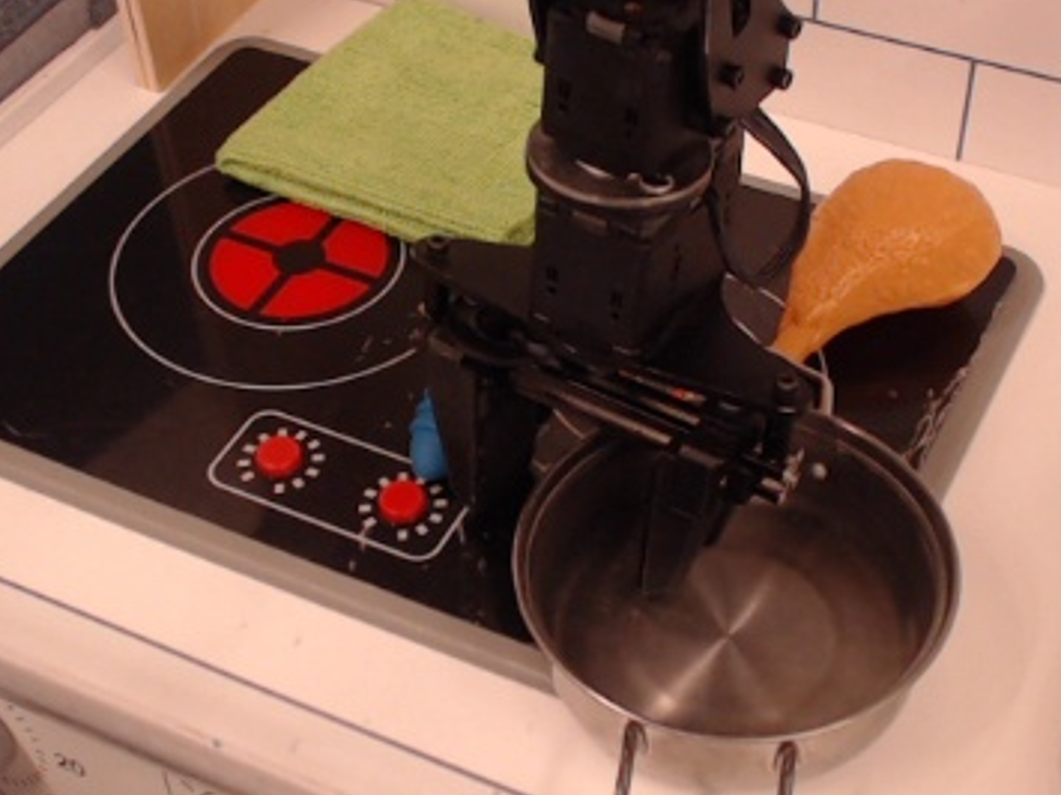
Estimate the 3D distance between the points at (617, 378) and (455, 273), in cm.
4.5
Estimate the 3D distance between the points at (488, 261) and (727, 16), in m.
0.10
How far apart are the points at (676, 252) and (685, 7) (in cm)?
5.9
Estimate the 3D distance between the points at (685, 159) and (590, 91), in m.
0.03
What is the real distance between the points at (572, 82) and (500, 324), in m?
0.08
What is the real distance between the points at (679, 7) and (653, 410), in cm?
9.8
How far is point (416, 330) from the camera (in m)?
0.45
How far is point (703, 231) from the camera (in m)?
0.42
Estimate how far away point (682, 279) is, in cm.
41.7
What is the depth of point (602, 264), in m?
0.40
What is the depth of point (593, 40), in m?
0.37
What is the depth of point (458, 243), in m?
0.44
